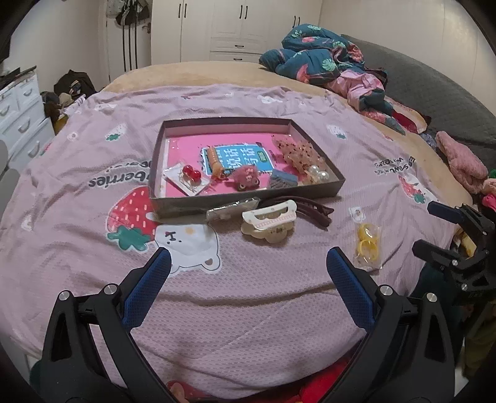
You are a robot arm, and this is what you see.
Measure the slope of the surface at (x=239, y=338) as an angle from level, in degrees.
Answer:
0 deg
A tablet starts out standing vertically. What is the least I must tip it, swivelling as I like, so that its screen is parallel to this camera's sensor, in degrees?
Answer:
48 deg
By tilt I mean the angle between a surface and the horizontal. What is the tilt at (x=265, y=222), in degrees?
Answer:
1 deg
